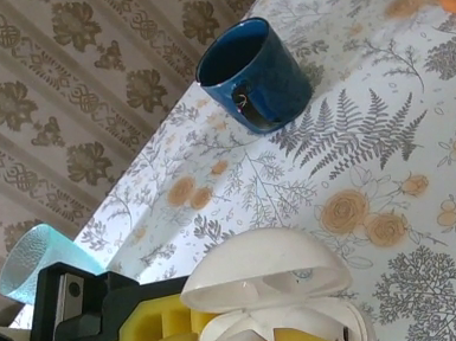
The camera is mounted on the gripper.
Prompt: For the mug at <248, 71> to end up at the fern-print cloth at <443, 158>, does it shift right or left?
Response: Right.

Prompt: if the fingers only open to 6 cm, is the mug too wide for them? (Y/N)
Response: Y.

Prompt: Considering only the vertical axis of the image, is the fern-print cloth at <443, 158> down or up from the mug?
Response: Down.

